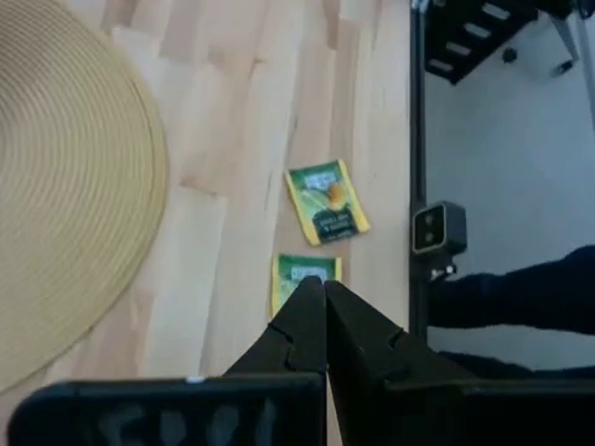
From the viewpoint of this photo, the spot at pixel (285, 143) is 39.0 cm away.
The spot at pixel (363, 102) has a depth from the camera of 44.0 cm.
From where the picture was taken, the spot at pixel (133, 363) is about 28.9 cm away.
